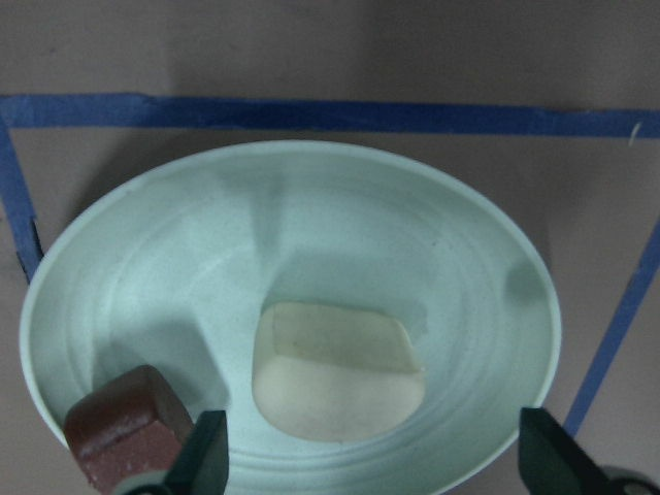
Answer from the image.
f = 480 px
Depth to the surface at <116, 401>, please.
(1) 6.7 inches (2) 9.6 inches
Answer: (1)
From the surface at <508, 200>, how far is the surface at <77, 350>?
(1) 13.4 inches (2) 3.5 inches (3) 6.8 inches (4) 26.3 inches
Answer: (3)
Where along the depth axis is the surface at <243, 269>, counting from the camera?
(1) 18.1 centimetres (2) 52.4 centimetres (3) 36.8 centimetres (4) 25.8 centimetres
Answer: (1)
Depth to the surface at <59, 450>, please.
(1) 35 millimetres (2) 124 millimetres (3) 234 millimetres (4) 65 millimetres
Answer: (3)
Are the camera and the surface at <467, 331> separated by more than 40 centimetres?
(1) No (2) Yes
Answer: (1)
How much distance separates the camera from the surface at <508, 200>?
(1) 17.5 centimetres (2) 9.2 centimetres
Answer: (1)
